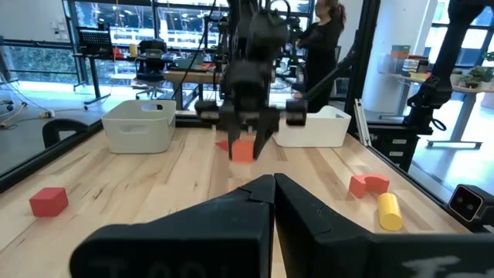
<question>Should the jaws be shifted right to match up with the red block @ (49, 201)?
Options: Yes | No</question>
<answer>No</answer>
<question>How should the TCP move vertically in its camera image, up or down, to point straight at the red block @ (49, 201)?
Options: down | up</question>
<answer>down</answer>
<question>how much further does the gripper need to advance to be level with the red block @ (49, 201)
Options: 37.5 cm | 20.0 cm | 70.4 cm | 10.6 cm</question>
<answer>20.0 cm</answer>
